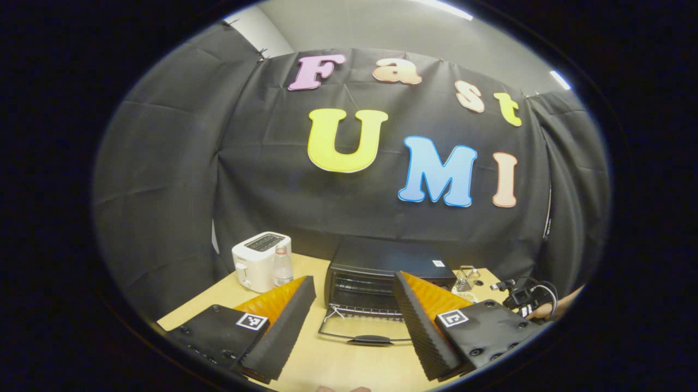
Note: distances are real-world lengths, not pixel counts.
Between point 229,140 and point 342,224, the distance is 82 centimeters.
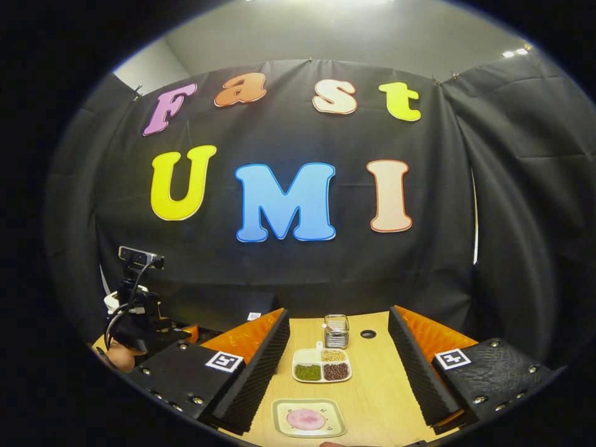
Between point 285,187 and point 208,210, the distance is 30 centimeters.
